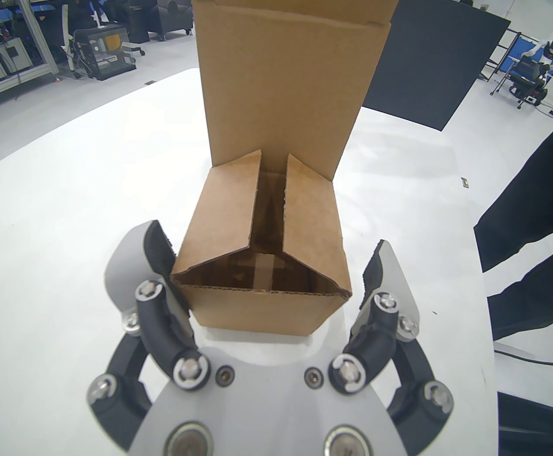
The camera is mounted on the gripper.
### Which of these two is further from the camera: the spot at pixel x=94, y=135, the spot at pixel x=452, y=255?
spot at pixel x=94, y=135

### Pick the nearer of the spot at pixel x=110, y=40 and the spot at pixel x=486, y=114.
spot at pixel x=110, y=40

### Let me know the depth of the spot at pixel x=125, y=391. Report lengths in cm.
6.1

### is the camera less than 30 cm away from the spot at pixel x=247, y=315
Yes

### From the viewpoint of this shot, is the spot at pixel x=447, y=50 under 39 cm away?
No

